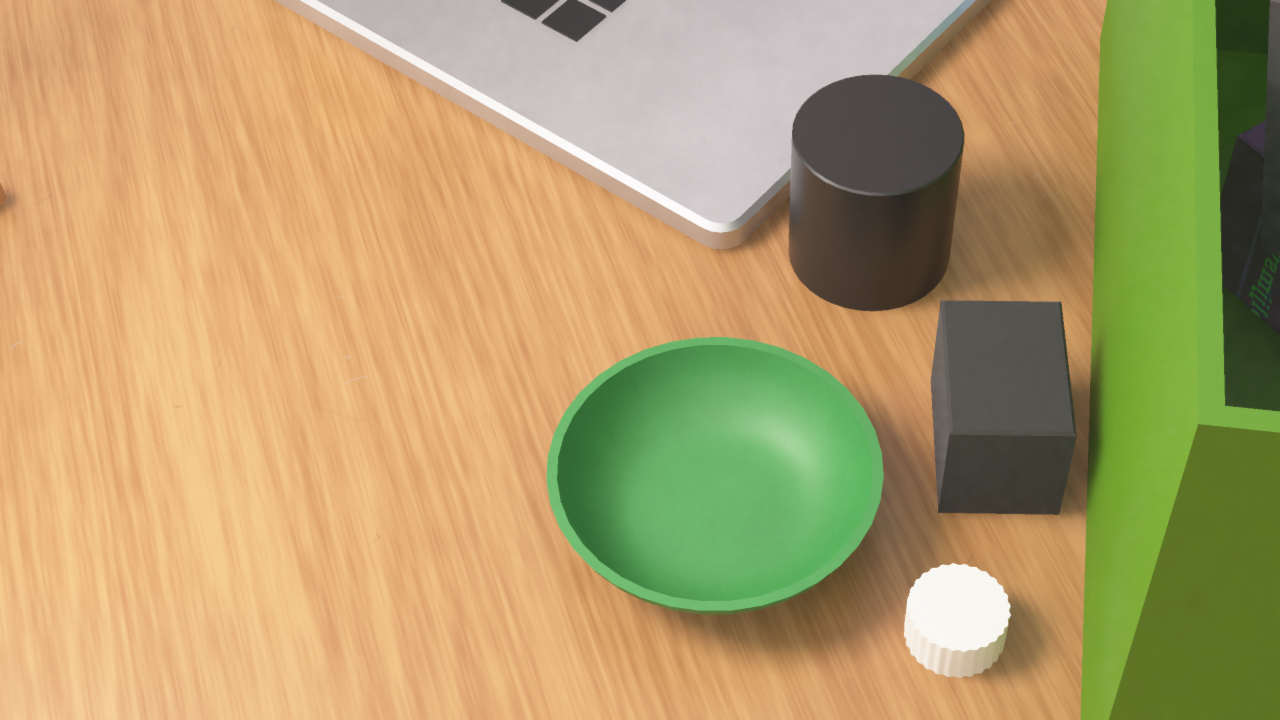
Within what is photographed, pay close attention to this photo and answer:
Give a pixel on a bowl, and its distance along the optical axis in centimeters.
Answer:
(714, 475), 57.6 centimeters

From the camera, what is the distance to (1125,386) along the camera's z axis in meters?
0.503

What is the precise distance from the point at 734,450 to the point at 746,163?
11.0 centimetres

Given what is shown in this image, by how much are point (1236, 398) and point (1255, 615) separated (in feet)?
0.580

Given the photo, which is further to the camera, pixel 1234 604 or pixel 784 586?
pixel 784 586

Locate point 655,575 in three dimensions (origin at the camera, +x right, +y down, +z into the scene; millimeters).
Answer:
(4, 60, 553)

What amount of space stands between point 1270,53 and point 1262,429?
0.348ft

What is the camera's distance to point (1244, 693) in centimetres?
44.7

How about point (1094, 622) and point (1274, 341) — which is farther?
point (1274, 341)

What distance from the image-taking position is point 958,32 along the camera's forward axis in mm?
694

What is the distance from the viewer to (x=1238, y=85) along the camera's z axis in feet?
2.200

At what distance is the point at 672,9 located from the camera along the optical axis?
69.2 cm

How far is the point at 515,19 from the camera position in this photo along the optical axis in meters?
0.692

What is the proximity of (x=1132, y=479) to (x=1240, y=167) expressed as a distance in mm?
153

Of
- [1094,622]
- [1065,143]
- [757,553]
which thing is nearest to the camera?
[1094,622]

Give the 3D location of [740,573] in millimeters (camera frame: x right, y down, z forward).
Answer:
(28, 60, 554)

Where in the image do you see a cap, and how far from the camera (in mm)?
(956, 620), 531 mm

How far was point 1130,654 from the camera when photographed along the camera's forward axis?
442mm

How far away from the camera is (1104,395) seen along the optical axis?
0.552 meters
